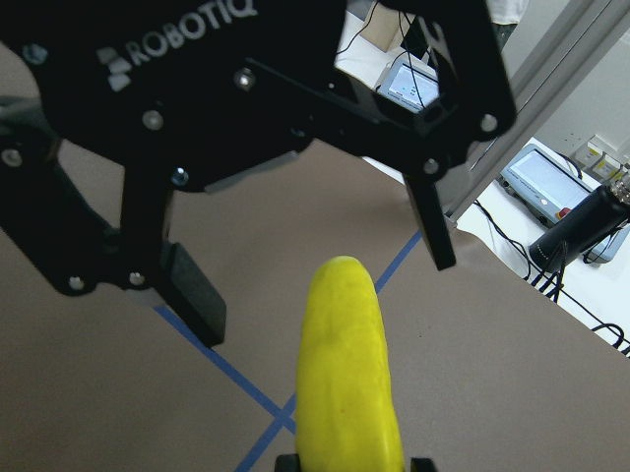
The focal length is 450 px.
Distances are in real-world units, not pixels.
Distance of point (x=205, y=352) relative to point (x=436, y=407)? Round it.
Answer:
approximately 25 centimeters
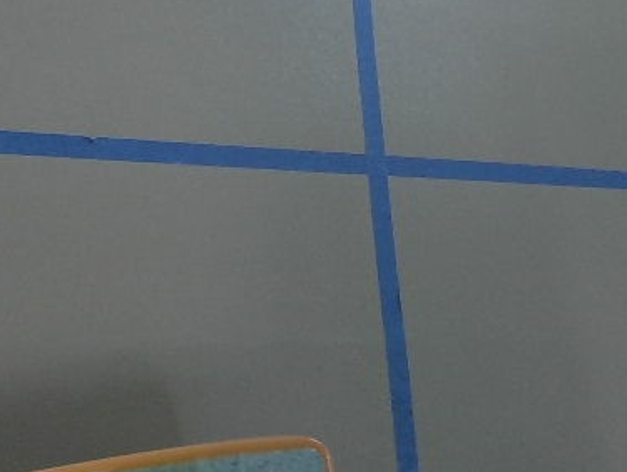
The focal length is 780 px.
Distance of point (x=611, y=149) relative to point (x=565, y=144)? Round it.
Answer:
approximately 3 centimeters
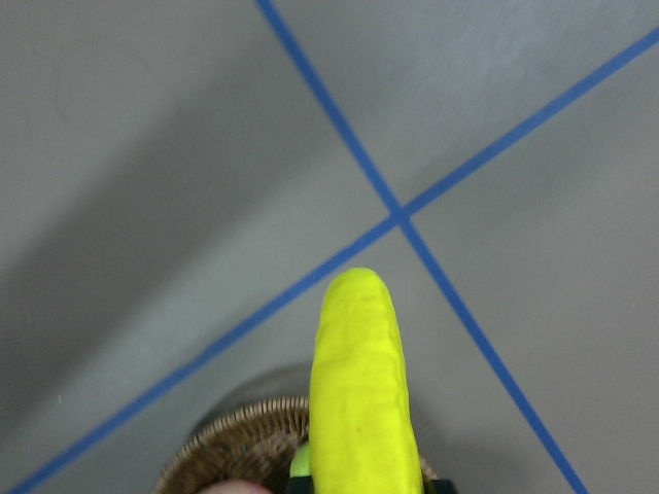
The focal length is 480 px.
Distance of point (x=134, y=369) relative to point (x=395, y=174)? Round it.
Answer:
approximately 27 centimeters
